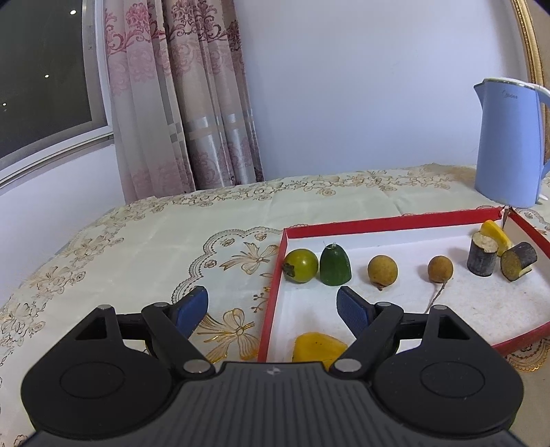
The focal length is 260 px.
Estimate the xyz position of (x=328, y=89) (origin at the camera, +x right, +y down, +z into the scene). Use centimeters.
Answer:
(25.2, -63.6, 103.5)

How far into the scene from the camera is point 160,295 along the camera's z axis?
0.275 m

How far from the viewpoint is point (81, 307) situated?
26.1 centimetres

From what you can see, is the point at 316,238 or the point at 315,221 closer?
the point at 316,238

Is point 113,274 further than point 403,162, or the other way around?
point 403,162

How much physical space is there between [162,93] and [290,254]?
2.588ft

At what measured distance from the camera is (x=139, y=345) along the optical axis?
0.638 ft

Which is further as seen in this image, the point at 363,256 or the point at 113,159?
the point at 113,159

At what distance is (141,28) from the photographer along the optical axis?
22.67 inches

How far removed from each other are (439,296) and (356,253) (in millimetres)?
110

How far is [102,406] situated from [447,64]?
1.317 meters

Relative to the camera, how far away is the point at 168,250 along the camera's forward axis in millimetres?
371

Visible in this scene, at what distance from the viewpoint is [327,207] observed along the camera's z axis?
1.364 ft

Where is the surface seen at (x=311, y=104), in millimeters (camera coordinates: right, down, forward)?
(180, -581, 1102)

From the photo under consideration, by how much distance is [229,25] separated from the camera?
96.8cm

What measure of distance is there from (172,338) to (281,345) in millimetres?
139

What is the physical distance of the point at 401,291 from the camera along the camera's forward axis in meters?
0.218

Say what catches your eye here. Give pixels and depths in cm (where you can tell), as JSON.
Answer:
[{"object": "yellow fruit wedge", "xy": [318, 347], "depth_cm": 15.9}, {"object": "dark-skinned sugarcane stub", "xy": [482, 257], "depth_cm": 19.7}, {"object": "round green-yellow citrus", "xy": [302, 266], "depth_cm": 24.5}, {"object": "yellow slice", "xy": [495, 235]}, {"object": "white floor", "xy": [312, 309], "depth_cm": 22.3}, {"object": "cream embroidered tablecloth", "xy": [154, 233], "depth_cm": 43.2}]
